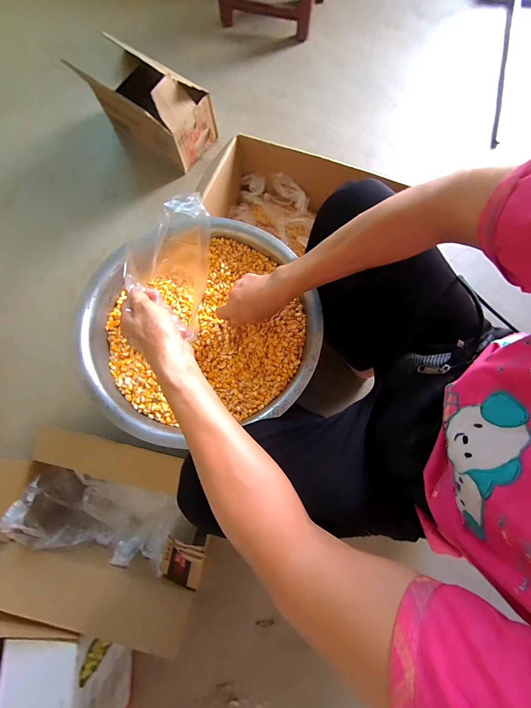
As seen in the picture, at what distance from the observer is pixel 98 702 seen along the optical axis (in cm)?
49.4

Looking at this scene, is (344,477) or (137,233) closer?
(344,477)

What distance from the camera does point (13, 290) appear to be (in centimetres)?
81.3

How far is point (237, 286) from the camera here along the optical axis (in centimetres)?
42.2

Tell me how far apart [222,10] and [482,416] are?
168.8cm

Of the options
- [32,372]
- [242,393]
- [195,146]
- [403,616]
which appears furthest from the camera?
[195,146]

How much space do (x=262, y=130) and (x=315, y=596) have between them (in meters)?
1.234

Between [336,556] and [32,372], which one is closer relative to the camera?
[336,556]

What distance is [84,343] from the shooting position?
0.427 m

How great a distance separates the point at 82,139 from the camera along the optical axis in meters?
0.994

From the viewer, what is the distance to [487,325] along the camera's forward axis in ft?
1.528

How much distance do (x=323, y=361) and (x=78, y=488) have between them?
656mm

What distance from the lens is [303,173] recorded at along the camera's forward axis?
685 mm

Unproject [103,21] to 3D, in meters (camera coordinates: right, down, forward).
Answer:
(-0.729, -1.492, 1.171)

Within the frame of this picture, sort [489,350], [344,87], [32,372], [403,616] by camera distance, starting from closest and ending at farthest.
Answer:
[403,616]
[489,350]
[32,372]
[344,87]

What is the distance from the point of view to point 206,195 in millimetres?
641

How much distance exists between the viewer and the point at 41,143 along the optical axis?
956 mm

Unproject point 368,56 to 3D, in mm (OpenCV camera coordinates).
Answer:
(384, -1106, 969)

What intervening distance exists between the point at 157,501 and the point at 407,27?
70.38 inches

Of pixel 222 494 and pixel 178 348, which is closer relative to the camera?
pixel 222 494

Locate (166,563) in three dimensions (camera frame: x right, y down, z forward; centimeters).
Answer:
(-19.0, 40.1, 49.9)

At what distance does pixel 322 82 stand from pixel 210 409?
1.278 metres

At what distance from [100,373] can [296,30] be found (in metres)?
1.488
